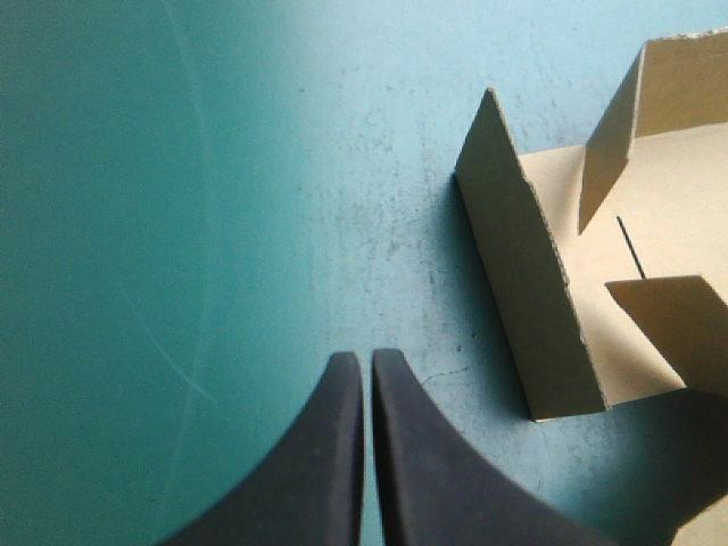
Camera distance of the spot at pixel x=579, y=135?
41.9cm
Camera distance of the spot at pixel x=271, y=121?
40.9cm
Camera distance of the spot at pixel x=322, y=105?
41.6cm
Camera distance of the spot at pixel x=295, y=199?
38.9cm
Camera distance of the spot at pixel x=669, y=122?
40.7cm
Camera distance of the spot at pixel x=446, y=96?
42.5cm
